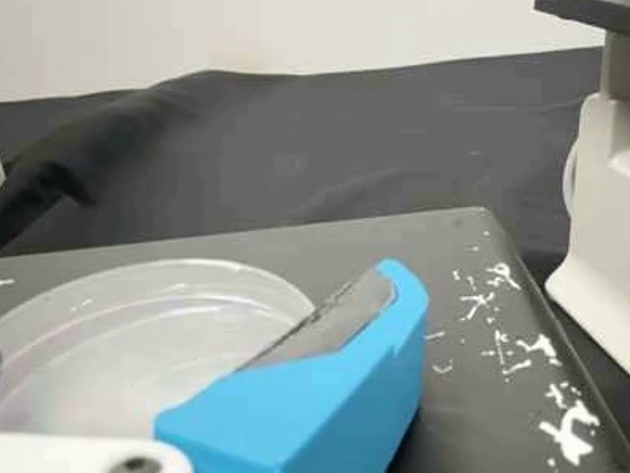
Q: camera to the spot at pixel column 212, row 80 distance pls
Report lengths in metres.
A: approximately 1.044 m
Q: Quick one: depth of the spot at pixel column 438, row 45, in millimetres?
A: approximately 1058 mm
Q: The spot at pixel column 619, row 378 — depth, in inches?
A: approximately 14.0 in
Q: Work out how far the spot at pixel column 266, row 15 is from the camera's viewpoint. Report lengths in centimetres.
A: approximately 107.7 cm
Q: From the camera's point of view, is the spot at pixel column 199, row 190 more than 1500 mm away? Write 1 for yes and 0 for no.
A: 0
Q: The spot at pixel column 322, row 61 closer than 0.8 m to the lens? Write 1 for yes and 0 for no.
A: 0
